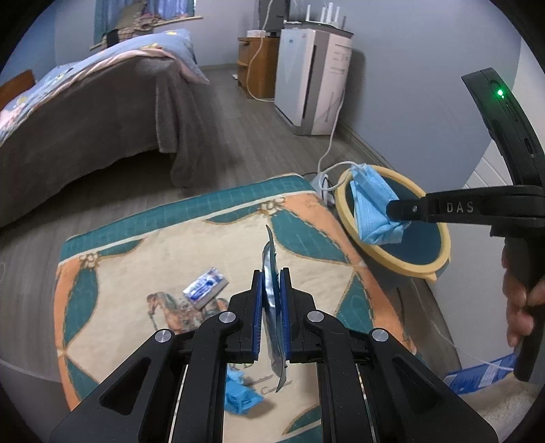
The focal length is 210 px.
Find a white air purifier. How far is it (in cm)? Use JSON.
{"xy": [312, 75], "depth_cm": 76.7}
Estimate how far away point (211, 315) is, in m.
0.238
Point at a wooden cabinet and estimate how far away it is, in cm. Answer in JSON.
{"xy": [254, 65], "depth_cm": 116.3}
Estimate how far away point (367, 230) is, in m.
0.188
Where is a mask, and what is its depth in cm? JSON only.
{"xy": [373, 213], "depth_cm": 19.0}
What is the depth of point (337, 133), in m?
1.073
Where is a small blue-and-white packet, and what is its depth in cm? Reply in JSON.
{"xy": [205, 288], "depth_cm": 25.0}
